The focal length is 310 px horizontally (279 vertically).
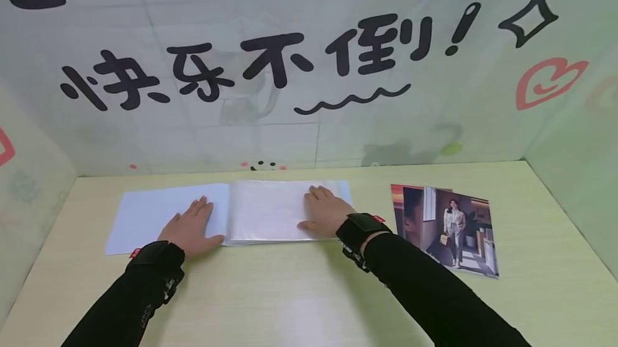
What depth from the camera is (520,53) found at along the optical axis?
488 mm

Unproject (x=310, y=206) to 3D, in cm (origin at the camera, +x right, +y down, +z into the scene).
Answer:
(0.3, 6.7, 57.0)

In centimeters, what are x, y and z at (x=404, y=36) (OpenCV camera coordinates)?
(14.3, -22.7, 45.8)

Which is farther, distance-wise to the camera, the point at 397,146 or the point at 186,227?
the point at 397,146

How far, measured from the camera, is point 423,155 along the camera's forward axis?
27.25 inches

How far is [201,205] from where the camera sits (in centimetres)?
58.9

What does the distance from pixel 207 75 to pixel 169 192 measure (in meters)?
0.282

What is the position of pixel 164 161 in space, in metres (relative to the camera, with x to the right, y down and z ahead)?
(-0.304, -0.029, 0.626)

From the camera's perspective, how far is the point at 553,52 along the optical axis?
0.491m

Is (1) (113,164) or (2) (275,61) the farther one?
(1) (113,164)

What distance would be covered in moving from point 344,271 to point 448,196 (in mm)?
293

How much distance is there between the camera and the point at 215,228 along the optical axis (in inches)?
22.48

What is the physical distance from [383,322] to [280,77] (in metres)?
0.465

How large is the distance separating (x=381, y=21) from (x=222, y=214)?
452 mm

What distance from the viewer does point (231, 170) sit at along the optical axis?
67.8 cm

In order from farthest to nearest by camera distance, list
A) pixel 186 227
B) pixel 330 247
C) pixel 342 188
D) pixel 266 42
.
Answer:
pixel 342 188
pixel 330 247
pixel 186 227
pixel 266 42

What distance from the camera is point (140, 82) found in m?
0.465

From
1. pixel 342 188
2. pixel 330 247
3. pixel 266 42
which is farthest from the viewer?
pixel 342 188

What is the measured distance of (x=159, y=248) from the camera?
43.3cm

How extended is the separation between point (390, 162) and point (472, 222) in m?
0.205

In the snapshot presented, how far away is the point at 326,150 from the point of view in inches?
25.85

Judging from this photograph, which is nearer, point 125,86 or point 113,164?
point 125,86

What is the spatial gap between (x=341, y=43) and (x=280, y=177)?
0.326 m
